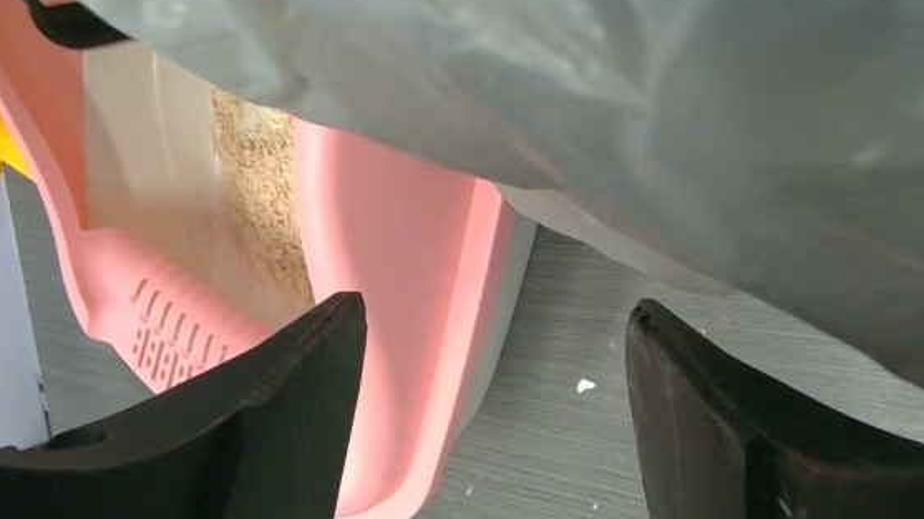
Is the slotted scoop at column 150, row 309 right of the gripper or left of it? My answer: left.
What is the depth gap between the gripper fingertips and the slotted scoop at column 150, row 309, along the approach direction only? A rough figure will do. 13 cm along the approach axis.
